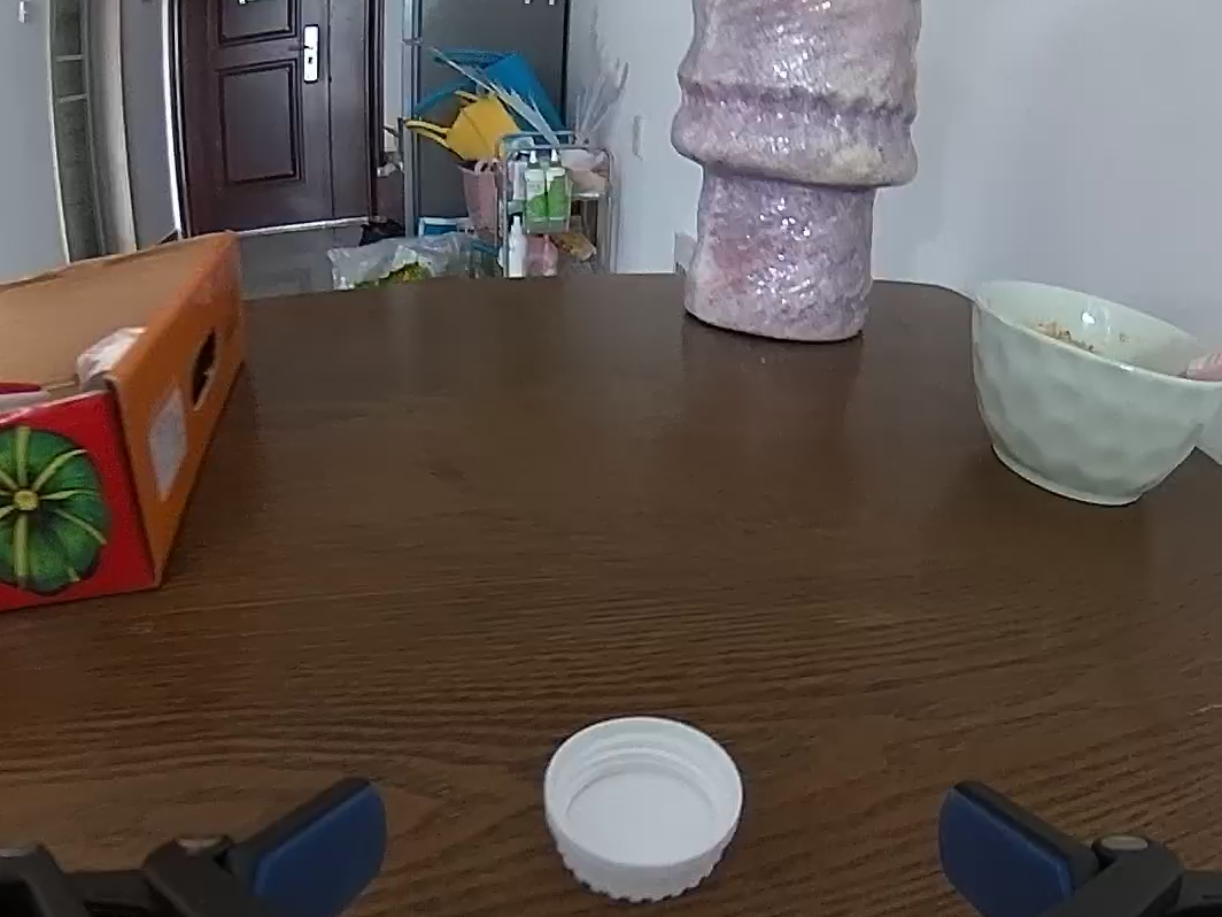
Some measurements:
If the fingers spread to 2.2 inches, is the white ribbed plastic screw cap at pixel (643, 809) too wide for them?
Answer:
no
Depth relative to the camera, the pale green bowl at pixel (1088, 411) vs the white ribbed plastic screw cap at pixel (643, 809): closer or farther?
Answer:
farther
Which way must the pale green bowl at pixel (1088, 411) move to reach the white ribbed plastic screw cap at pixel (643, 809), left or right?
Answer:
left
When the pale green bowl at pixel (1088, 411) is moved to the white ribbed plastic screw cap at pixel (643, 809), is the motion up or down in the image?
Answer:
down
